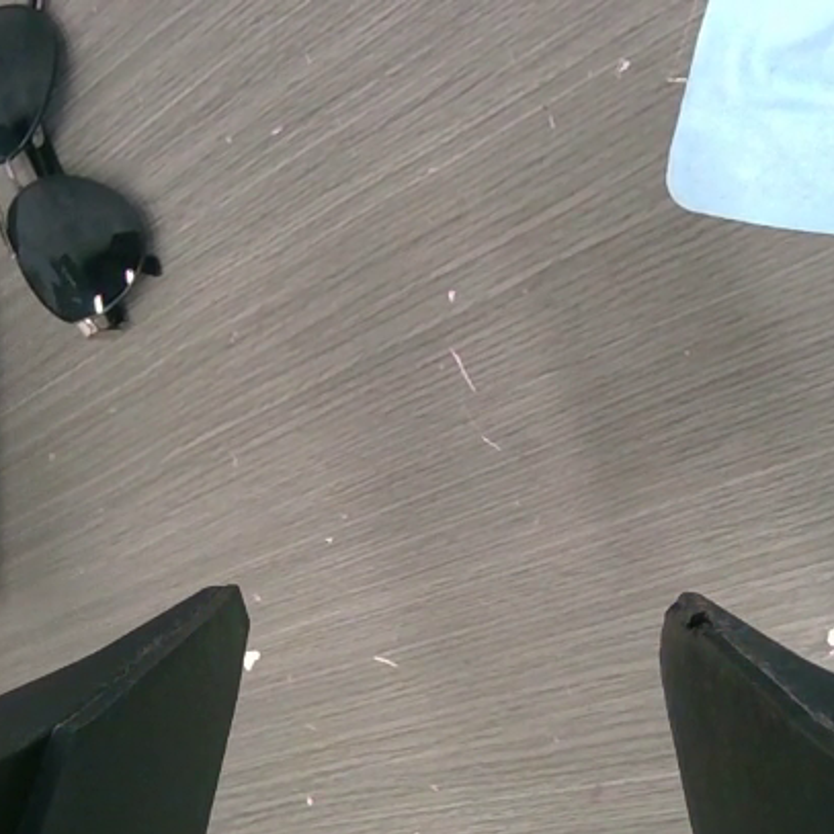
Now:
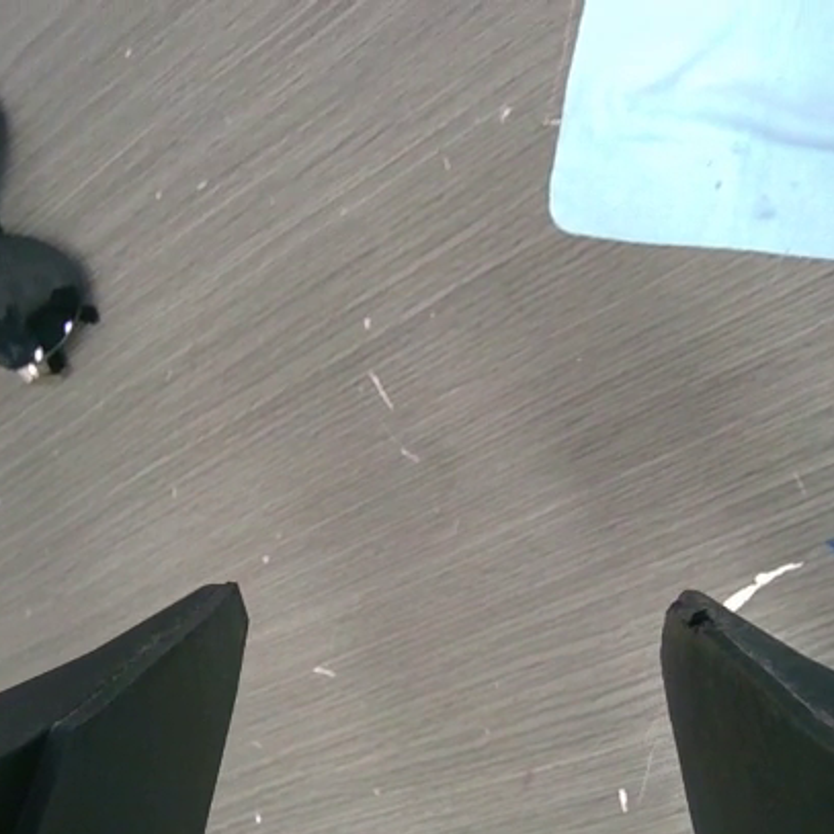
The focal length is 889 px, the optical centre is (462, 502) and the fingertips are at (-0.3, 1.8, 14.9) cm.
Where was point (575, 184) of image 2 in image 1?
[697, 153]
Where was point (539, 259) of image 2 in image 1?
[651, 236]
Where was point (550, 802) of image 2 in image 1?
[619, 818]
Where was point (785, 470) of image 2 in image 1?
out of view
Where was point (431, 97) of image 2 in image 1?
[538, 43]
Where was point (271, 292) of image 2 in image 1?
[348, 253]
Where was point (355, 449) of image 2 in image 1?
[431, 432]
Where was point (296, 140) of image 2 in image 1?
[383, 85]
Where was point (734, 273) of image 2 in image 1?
out of view
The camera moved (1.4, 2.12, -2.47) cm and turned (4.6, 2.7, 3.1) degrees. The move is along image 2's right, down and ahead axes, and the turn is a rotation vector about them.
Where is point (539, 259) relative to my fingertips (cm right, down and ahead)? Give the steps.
Same point in image 1: (651, 236)
Lens distortion: small
Corrected for the turn = (651, 236) rotated by (-4.6, -2.7, -3.1) degrees = (592, 306)
Shift in x = 592 − 539 = 53 px
Pixels from centre = 592 − 462 = 130 px
Depth = (focal length × move right − pixels from centre × move ahead) ÷ shift = (889 × 1.4 − 130 × (-2.47)) ÷ 53 = (1244.6 − (-321.1)) ÷ 53 = 1565.7 ÷ 53 = 29.5 cm
Right of the camera = (x − centre x) × depth ÷ focal length = (539 − 462) × 29.5 ÷ 889 = 2.6 cm
Down from the camera = (y − centre y) × depth ÷ focal length = (259 − 502) × 29.5 ÷ 889 = -8.1 cm
Offset = (right, down, depth) − fingertips = (2.6, -8.1, 29.5) − (-0.3, 1.8, 14.9) = (2.9, -9.9, 14.6) cm
Between the fingers? no
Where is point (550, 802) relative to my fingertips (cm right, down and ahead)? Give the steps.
Same point in image 1: (619, 818)
Lens distortion: small
Corrected for the turn = (619, 818) rotated by (-4.6, -2.7, -3.1) degrees = (600, 890)
Shift in y = 890 − 802 = 88 px
Pixels from centre = 890 − 502 = 388 px
Depth = (focal length × move down − pixels from centre × move ahead) ÷ shift = (889 × 2.12 − 388 × (-2.47)) ÷ 88 = (1884.68 − (-958.36)) ÷ 88 = 2843.04 ÷ 88 = 32.3 cm
Right of the camera = (x − centre x) × depth ÷ focal length = (550 − 462) × 32.3 ÷ 889 = 3.2 cm
Down from the camera = (y − centre y) × depth ÷ focal length = (802 − 502) × 32.3 ÷ 889 = 10.9 cm
Offset = (right, down, depth) − fingertips = (3.2, 10.9, 32.3) − (-0.3, 1.8, 14.9) = (3.5, 9.1, 17.4) cm
Between the fingers? no
